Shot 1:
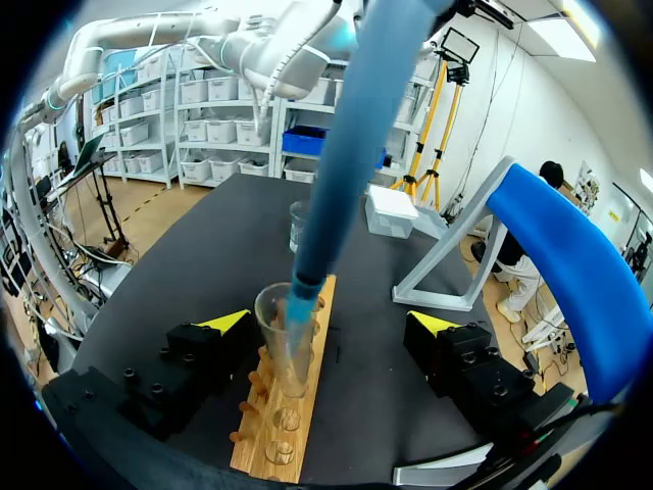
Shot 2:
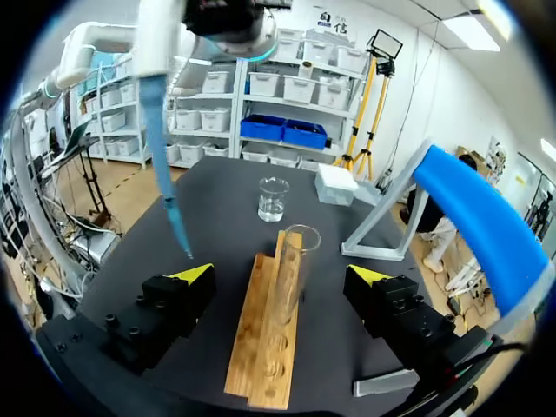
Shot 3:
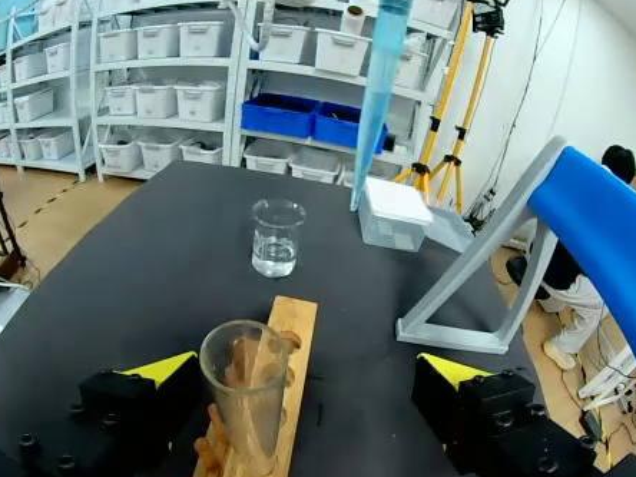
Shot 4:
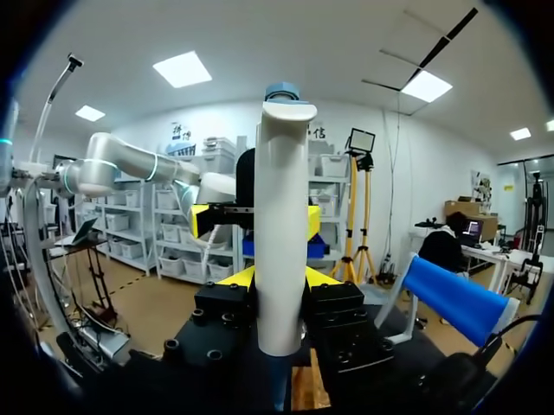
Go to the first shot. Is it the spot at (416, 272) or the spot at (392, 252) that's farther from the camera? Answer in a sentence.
The spot at (392, 252) is deeper.
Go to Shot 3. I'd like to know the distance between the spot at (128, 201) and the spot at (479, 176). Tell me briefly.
Around 2497 mm.
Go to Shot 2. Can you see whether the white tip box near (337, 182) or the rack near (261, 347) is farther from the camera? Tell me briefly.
The white tip box, by depth.
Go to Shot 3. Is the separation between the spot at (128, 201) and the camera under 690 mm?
yes
